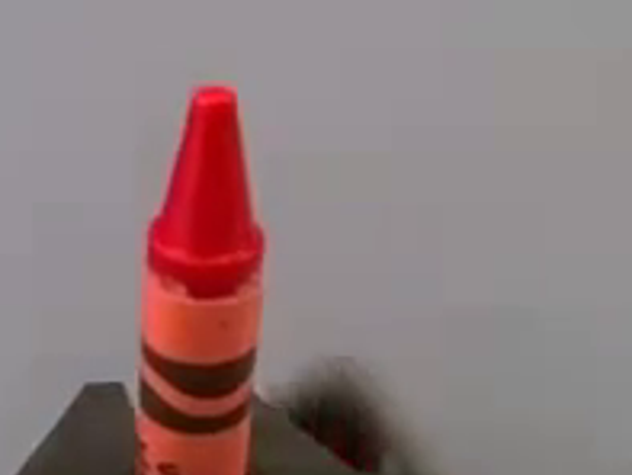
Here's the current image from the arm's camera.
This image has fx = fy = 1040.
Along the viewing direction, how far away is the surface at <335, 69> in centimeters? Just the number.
26.1
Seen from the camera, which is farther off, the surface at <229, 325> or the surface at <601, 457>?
surface at <601, 457>
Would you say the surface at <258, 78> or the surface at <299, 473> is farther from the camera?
surface at <258, 78>
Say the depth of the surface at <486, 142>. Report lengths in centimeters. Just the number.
25.6
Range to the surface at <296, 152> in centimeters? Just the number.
25.7
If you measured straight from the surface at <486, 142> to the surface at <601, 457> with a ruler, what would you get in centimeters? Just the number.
7.4
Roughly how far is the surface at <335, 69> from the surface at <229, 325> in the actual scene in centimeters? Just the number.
19.2
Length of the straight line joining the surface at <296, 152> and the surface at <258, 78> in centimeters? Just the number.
2.1
